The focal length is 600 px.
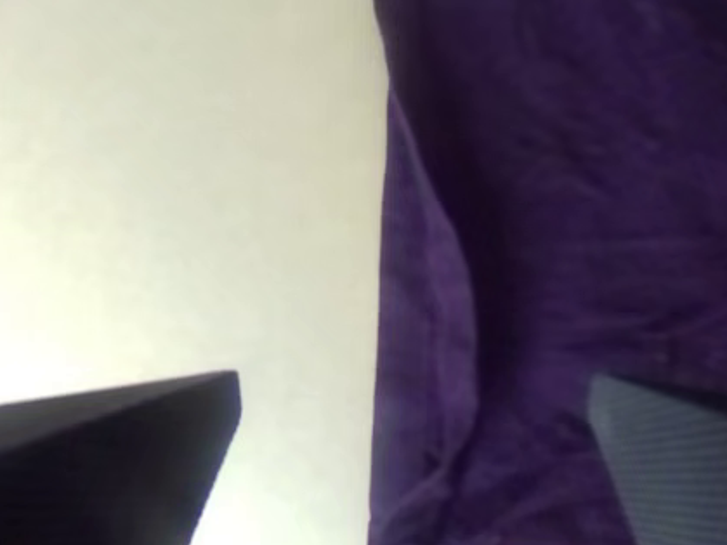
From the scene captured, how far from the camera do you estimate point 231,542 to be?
0.229 m

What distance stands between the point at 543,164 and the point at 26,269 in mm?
229

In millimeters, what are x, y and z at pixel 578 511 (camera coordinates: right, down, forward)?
(78, 90, 201)

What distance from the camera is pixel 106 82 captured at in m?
0.243

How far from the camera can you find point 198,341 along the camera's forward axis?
0.761 ft

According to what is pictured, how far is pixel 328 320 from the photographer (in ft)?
0.737

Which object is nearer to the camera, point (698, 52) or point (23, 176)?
point (698, 52)

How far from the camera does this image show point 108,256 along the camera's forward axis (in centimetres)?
23.9

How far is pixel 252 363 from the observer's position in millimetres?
229

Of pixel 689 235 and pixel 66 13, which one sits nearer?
pixel 689 235

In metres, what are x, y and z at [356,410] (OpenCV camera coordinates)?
(-0.003, 0.052, 0.222)

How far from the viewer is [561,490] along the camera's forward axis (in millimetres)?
202

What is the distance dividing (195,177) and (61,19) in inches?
4.65

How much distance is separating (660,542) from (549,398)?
0.126 m

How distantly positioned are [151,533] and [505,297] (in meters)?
0.156

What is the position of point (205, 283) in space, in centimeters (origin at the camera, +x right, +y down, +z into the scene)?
(-6.3, 0.5, 23.2)

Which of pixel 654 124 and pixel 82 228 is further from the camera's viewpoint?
pixel 82 228

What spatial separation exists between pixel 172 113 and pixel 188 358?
0.332 ft

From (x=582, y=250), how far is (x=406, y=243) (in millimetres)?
64

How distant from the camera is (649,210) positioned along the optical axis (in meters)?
0.201

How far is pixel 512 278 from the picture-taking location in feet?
0.685
